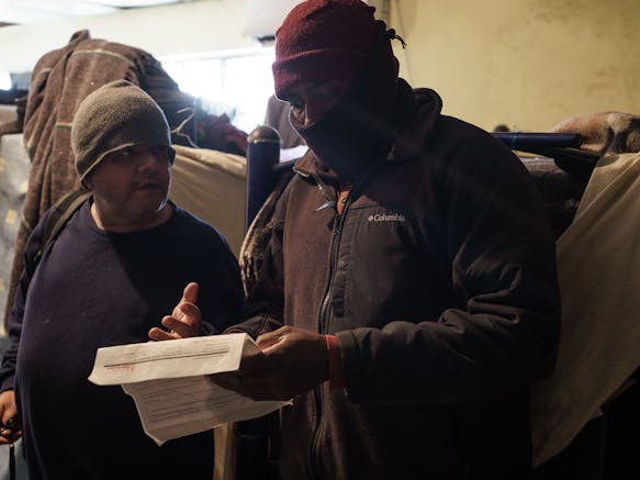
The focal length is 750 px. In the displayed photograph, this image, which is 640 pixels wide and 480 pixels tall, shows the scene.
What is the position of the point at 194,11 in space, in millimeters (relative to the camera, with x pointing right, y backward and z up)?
(-1032, -6191, 1881)

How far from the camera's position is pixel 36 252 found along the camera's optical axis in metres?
1.86

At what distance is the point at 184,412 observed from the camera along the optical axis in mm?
1152

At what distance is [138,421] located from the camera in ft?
5.21

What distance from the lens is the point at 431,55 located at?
15.7ft

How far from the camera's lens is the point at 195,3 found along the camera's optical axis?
6.19 metres

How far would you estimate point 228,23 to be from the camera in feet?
19.5

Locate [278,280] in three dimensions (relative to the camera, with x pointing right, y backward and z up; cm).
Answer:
(-8, -139, -8)

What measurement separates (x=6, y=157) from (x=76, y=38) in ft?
1.58

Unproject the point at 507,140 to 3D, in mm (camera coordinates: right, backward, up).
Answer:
(347, -1396, 185)

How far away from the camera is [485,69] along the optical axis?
14.8 feet

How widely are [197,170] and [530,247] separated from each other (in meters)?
1.54

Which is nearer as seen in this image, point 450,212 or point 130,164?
point 450,212

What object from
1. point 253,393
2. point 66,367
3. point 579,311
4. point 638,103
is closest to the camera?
point 253,393

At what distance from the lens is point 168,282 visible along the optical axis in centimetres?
164

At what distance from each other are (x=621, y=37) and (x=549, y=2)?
0.47 meters

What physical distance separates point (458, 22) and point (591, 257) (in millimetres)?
3657

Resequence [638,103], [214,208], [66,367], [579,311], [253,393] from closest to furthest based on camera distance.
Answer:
[253,393], [579,311], [66,367], [214,208], [638,103]

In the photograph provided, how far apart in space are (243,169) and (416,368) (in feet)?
4.97

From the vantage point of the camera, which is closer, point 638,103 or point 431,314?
point 431,314

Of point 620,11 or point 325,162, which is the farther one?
point 620,11

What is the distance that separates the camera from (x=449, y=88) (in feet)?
15.4

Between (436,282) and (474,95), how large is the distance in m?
3.67
